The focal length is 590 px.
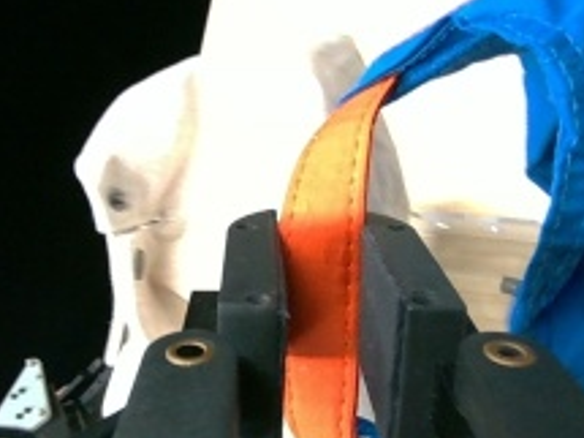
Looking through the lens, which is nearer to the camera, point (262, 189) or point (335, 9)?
point (262, 189)

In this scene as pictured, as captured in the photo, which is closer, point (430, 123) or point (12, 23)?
point (430, 123)

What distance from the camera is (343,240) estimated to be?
108 mm

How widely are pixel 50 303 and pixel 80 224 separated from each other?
0.598 ft

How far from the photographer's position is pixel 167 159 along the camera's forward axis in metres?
0.25

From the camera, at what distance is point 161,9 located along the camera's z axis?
1.44 metres

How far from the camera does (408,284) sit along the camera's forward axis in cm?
8.1

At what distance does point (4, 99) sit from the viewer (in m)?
1.17

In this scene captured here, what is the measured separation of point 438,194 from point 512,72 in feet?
0.31

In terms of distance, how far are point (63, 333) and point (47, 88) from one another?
532 mm

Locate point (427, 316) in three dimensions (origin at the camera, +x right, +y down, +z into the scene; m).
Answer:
(0.017, 0.012, 0.076)

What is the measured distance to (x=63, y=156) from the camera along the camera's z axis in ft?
4.13

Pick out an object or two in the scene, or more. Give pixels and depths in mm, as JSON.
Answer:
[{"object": "orange strap", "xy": [330, 186], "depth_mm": 114}]

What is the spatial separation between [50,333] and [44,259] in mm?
161

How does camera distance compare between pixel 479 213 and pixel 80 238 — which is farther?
pixel 80 238

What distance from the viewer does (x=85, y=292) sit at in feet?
4.29

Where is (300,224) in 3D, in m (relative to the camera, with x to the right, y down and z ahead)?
(0.001, 0.001, 0.113)

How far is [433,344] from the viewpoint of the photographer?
3.02 inches
